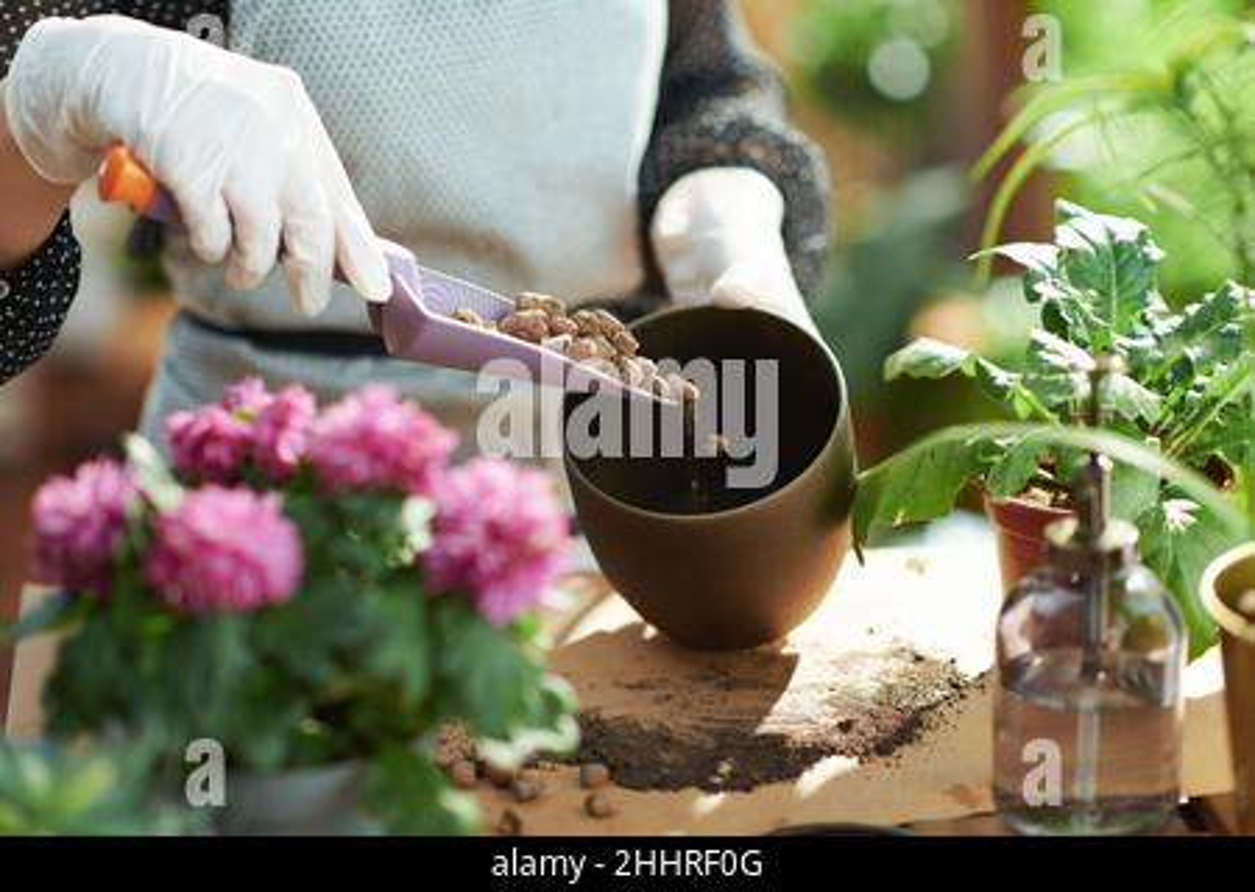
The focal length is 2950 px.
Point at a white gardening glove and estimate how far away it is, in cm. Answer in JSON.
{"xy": [726, 243], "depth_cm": 161.1}
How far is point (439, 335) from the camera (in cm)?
136.4
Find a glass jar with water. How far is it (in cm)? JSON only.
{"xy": [1089, 689], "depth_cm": 118.1}
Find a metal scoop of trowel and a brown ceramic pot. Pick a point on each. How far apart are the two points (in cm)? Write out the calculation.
Metal scoop of trowel: pixel (405, 308), depth ~ 136.8 cm
Brown ceramic pot: pixel (737, 525), depth ~ 133.2 cm
Offset in the image plane ~ 18.2 cm
Depth offset = 136.8 - 133.2 = 3.6 cm
Total distance = sqrt(offset in the image plane**2 + depth offset**2) = sqrt(18.2**2 + 3.6**2) = 18.6 cm
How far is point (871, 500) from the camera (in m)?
1.37
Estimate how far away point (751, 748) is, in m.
1.31
